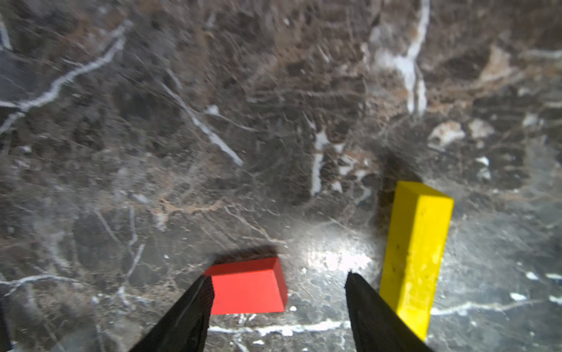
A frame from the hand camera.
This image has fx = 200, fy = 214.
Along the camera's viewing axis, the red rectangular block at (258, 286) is 13.2 centimetres out.
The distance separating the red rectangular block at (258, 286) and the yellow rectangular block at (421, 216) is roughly 10.4 centimetres.
